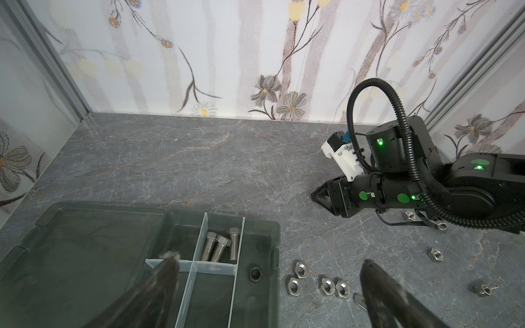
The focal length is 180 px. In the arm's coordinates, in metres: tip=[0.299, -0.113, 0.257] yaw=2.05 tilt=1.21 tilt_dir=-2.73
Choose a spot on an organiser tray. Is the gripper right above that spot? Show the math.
Organiser tray: pixel (264, 307)
Spot straight below the gripper: (237, 315)
Gap right in the image ~ 0.041 m
Gap up in the image ~ 0.010 m
Image right, in the arm's axes = (cos(yaw), sin(yaw)) = (cos(2.05), sin(2.05)) = (-0.461, 0.887)
Image up, in the arm's axes = (-sin(yaw), cos(yaw)) = (-0.887, -0.461)
Move = gap right * image right + gap up * image up = 0.041 * (-0.461, 0.887) + 0.010 * (-0.887, -0.461) = (-0.028, 0.032) m
Goal = tip + move = (0.299, -0.113) + (-0.028, 0.032) = (0.271, -0.081) m
Length of the move = sqrt((-0.028)**2 + 0.032**2) = 0.043 m
Lined up (within 0.02 m)? 0.043 >= 0.02, so no
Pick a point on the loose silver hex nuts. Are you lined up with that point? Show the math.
Loose silver hex nuts: pixel (327, 285)
Spot straight below the gripper: (237, 315)
Gap right in the image ~ 0.154 m
Gap up in the image ~ 0.040 m
Image right, in the arm's axes = (cos(yaw), sin(yaw)) = (cos(2.05), sin(2.05)) = (-0.461, 0.887)
Image up, in the arm's axes = (-sin(yaw), cos(yaw)) = (-0.887, -0.461)
Move = gap right * image right + gap up * image up = 0.154 * (-0.461, 0.887) + 0.040 * (-0.887, -0.461) = (-0.106, 0.118) m
Goal = tip + move = (0.299, -0.113) + (-0.106, 0.118) = (0.193, 0.005) m
Length of the move = sqrt((-0.106)**2 + 0.118**2) = 0.159 m
Lined up (within 0.02 m)? 0.159 >= 0.02, so no
